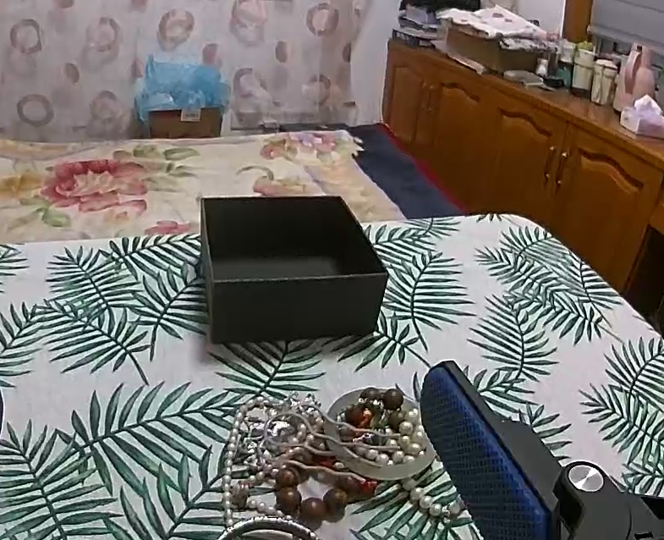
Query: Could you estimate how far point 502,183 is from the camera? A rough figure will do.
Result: Somewhere near 180 cm.
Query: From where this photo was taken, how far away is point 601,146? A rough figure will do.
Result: Close to 137 cm.
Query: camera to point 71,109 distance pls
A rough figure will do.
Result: That's 191 cm.
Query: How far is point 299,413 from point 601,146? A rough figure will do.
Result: The distance is about 141 cm.
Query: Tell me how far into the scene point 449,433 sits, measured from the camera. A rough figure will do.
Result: Depth: 11 cm.
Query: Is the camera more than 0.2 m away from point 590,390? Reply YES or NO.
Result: YES
